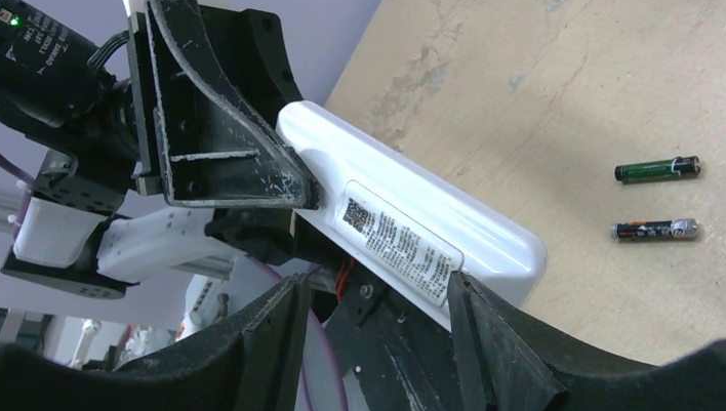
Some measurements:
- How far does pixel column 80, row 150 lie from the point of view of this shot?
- Looks like 11.9 inches.
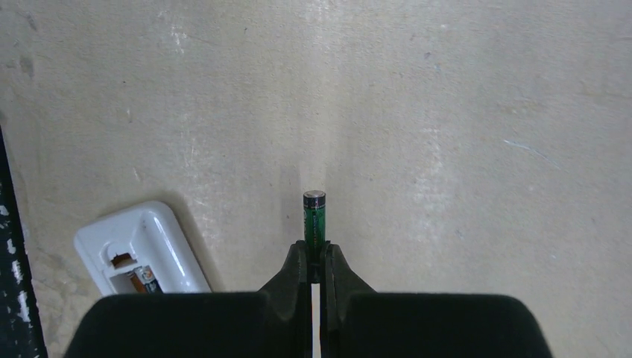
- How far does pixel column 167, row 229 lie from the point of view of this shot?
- Looks like 6.2 inches.
